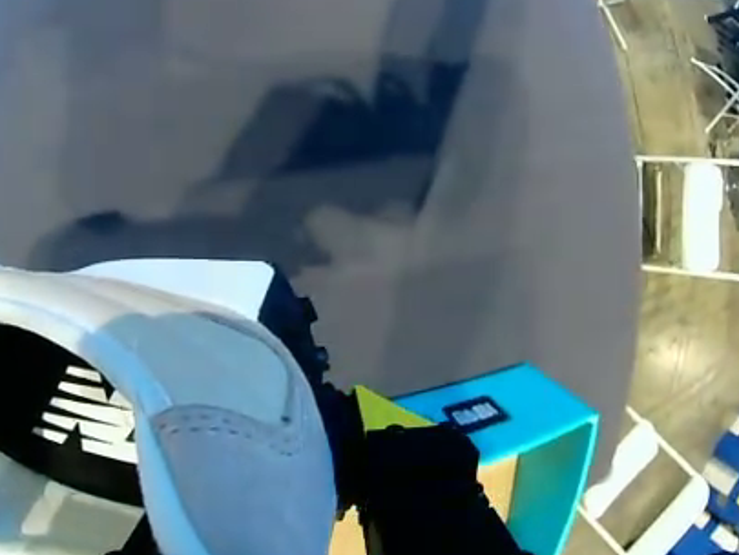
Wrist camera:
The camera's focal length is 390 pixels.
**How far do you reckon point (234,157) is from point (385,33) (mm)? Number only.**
206

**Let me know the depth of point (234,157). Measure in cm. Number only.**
34.0

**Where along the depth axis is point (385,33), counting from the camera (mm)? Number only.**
346

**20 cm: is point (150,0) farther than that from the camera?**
yes

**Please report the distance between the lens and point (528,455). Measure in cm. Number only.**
45.5

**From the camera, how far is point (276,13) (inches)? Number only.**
12.5

